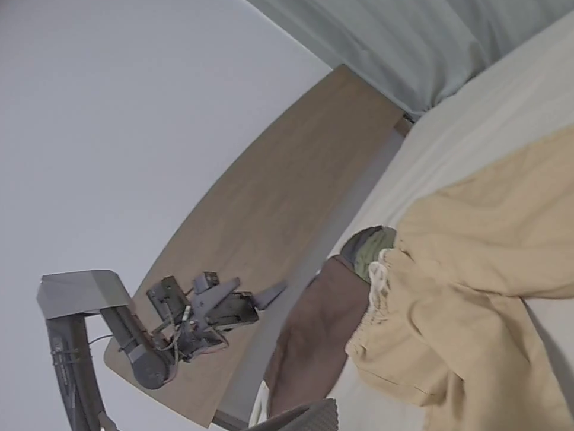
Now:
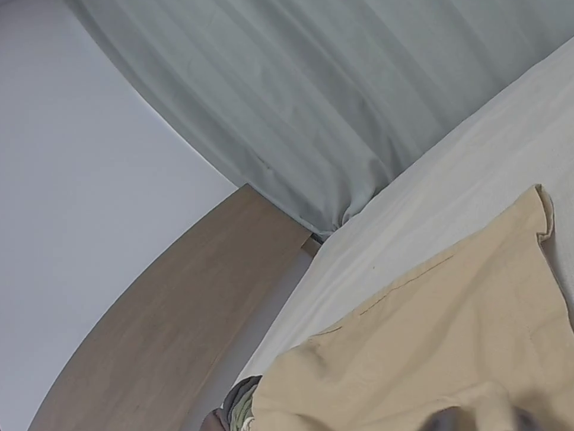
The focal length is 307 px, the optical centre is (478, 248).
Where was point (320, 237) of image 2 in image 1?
[412, 117]
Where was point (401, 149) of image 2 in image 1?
[500, 34]
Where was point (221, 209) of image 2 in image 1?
[320, 87]
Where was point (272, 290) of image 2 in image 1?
[368, 162]
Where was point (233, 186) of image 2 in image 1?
[328, 66]
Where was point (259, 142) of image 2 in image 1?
[356, 24]
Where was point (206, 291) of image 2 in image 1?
[309, 161]
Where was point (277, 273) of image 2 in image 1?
[373, 147]
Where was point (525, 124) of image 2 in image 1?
out of view
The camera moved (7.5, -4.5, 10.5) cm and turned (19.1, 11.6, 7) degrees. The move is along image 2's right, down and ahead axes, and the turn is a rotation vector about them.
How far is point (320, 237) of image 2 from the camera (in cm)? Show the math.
Same point in image 1: (412, 117)
Lens distortion: too large to triangulate
Depth ≈ 134.8 cm
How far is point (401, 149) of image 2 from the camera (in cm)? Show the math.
Same point in image 1: (500, 34)
Lens distortion: too large to triangulate
Depth ≈ 111.9 cm
